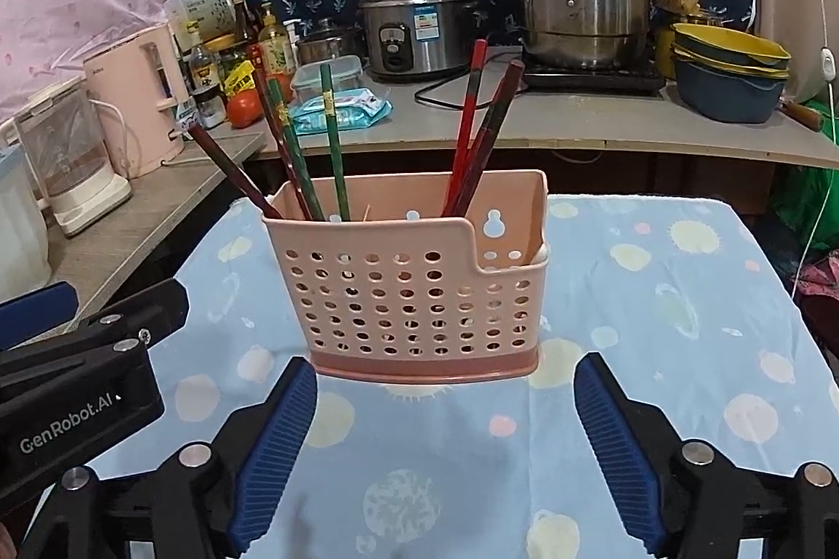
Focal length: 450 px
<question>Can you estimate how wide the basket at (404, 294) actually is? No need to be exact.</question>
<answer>18 cm</answer>
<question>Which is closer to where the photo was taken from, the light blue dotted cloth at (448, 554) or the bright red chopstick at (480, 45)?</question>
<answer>The light blue dotted cloth, by the look of it.</answer>
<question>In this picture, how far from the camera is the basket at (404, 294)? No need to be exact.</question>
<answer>About 29 cm.</answer>
